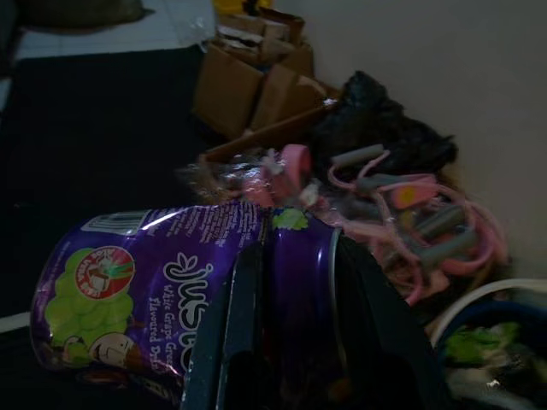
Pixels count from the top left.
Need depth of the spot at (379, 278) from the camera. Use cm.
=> 8.5 centimeters
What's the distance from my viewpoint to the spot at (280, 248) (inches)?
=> 3.8 inches
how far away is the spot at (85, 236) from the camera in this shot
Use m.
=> 0.123 meters
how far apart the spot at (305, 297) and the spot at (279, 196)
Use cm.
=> 54.6 centimeters
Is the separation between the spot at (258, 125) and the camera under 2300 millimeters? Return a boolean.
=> true
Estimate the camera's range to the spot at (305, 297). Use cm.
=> 9.0 centimeters
